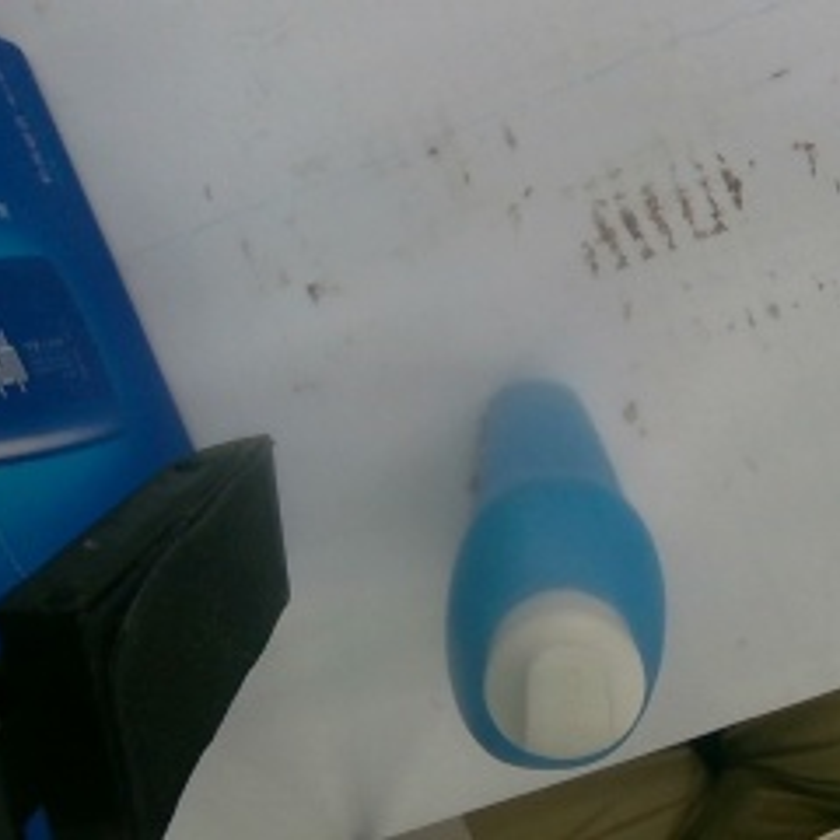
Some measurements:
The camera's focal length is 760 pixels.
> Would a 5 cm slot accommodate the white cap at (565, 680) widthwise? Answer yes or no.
Yes
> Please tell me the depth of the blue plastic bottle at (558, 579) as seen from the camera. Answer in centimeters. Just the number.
16.2
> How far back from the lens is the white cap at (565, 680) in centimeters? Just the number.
14.8
